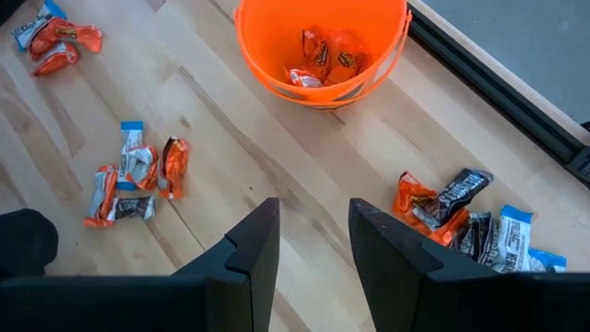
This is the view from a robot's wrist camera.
<question>Can you confirm whether the orange wrapper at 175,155 is wider than 0.046 m?
A: Yes B: No</question>
<answer>B</answer>
<question>Is the orange wrapper sitting left or right of the orange bucket at 271,19 in the photo?
A: left B: right</question>
<answer>A</answer>
<question>For the orange bucket at 271,19 to reach the orange wrapper, which vertical direction in the image does it need to move?
A: up B: down</question>
<answer>B</answer>
